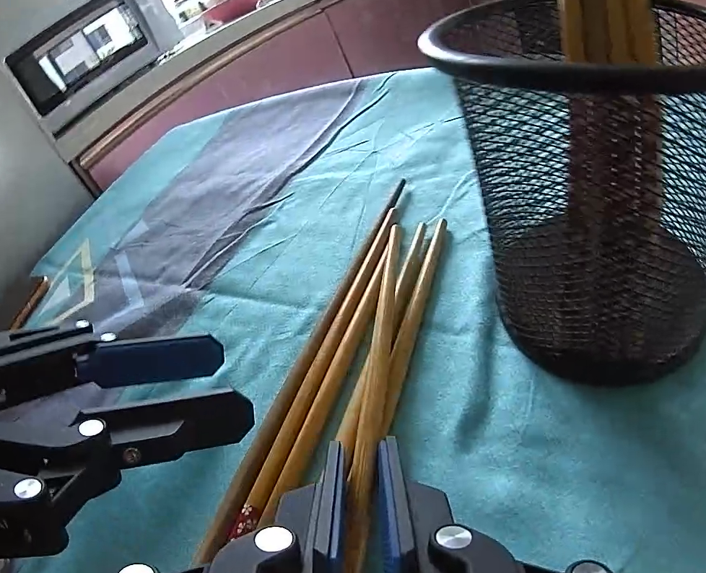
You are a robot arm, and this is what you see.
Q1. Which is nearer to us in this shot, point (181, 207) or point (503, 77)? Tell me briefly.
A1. Point (503, 77), by the look of it.

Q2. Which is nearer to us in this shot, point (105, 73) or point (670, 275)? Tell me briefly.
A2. Point (670, 275), by the look of it.

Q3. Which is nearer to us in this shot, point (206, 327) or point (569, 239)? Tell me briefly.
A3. Point (569, 239), by the look of it.

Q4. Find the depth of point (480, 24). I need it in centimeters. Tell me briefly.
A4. 11.3 centimetres from the camera.

